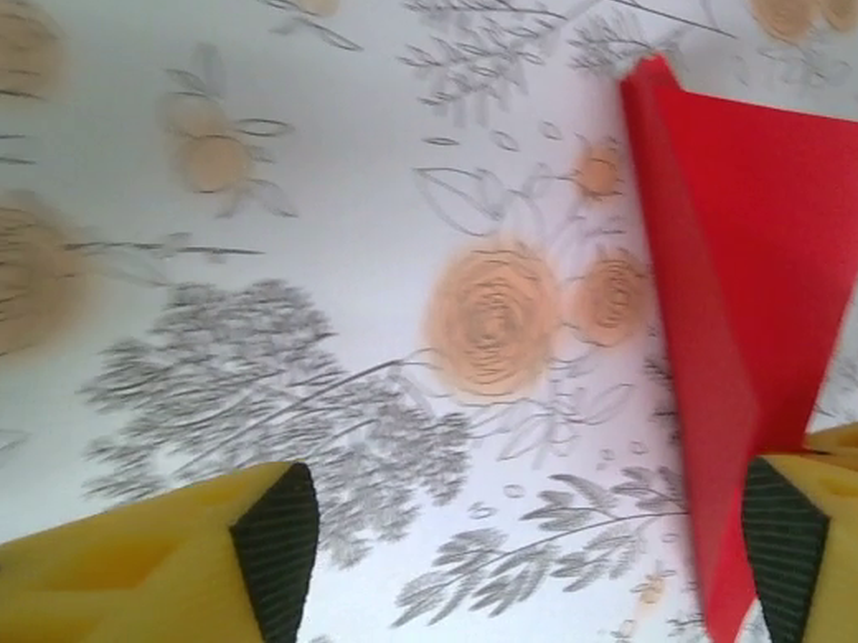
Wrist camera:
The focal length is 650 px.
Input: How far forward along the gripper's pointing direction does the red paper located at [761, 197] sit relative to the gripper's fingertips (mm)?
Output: 89 mm
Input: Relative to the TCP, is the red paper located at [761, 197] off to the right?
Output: Yes
